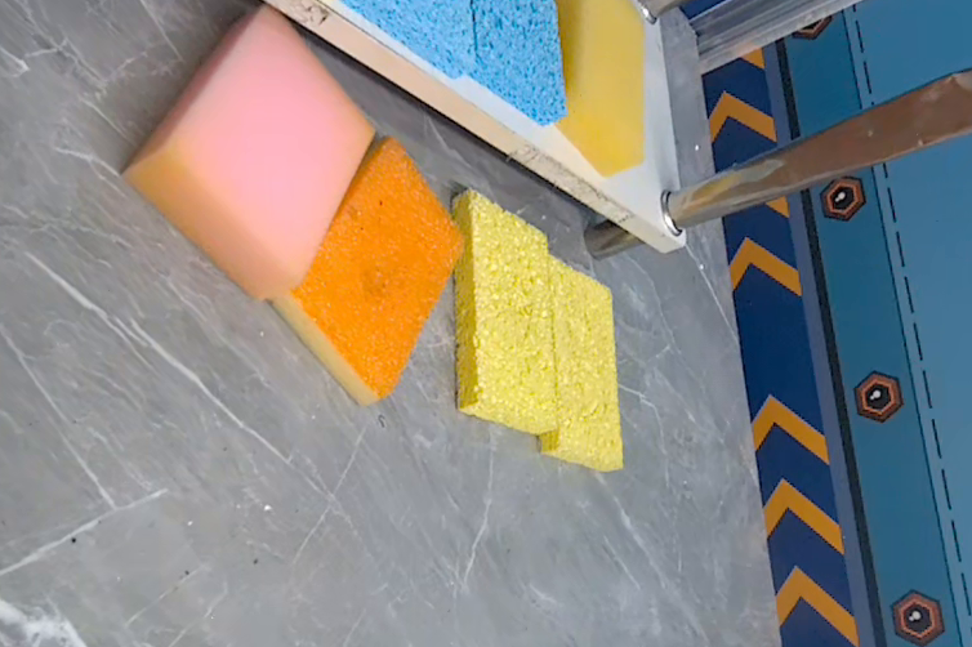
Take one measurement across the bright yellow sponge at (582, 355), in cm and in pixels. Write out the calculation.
Actual span ≈ 12.3 cm
Edge pixels: (582, 273), (582, 464)
Span in the image = 464 − 273 = 191 px
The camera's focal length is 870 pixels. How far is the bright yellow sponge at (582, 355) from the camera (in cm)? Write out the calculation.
Depth = focal length × actual span / span in the image = 870 × 12.3 / 191 = 56.0 cm
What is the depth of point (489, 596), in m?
0.47
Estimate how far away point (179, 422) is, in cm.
33.5
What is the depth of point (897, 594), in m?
0.81
